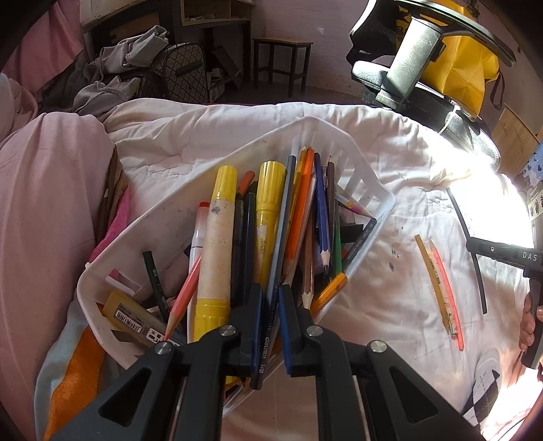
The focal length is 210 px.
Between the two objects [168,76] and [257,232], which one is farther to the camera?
[168,76]

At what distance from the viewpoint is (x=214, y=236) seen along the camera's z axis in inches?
4.78

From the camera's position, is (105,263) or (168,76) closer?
(105,263)

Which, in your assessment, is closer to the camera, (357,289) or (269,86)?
(357,289)

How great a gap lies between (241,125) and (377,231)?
0.20 m

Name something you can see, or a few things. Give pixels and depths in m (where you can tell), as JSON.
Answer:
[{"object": "yellow pencil", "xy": [433, 282], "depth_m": 0.192}, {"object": "office chair", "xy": [417, 51]}, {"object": "white slotted basket", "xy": [385, 206]}, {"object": "dark grey HB pencil", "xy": [280, 237], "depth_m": 0.136}]

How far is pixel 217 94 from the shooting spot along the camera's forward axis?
1.10 meters

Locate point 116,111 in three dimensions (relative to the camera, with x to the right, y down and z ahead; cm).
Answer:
(-27.1, -22.3, 25.2)

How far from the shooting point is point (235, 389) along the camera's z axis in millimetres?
100

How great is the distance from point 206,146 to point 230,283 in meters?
0.20

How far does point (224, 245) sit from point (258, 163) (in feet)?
0.30

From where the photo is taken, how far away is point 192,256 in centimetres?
13.3

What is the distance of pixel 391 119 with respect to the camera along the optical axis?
22.5cm

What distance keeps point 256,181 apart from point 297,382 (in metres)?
0.18

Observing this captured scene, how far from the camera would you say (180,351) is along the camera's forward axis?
68 millimetres

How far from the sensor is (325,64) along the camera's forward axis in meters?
1.12

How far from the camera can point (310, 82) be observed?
4.216 feet

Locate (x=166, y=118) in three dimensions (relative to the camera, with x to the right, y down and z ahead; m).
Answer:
(-0.144, -0.166, 0.239)
